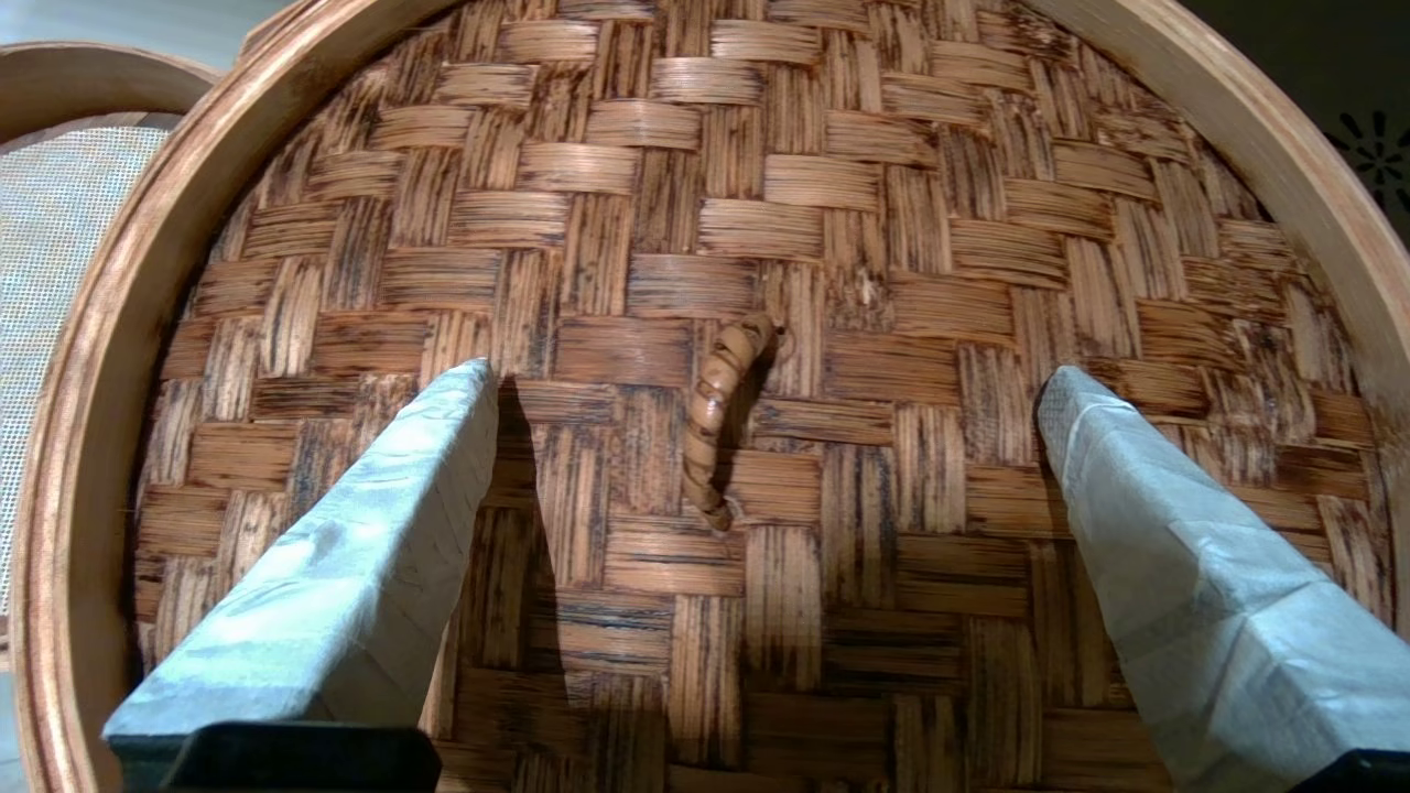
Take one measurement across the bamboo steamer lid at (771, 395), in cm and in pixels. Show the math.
Real span ≈ 25.1 cm
Edge pixels: (155, 395), (1358, 395)
Span in the image = 1358 - 155 = 1203 px
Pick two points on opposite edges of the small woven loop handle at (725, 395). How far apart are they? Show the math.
Real span ≈ 3.7 cm
Edge pixels: (700, 509), (744, 317)
Span in the image = sqrt((744 - 700)^2 + (509 - 317)^2) = 197 px
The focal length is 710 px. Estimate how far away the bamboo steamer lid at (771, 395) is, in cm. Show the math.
Depth = focal length * real span / span in the image = 710 * 25.1 / 1203 = 14.8 cm
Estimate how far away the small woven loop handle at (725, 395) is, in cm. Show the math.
Depth = focal length * real span / span in the image = 710 * 3.7 / 197 = 13.3 cm
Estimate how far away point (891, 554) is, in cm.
12.9
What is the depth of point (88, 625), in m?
0.131
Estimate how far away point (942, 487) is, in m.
0.132
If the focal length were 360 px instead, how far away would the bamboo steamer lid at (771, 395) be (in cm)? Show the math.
Depth = focal length * real span / span in the image = 360 * 25.1 / 1203 = 7.5 cm
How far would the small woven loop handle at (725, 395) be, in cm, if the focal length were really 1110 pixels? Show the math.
Depth = focal length * real span / span in the image = 1110 * 3.7 / 197 = 20.8 cm
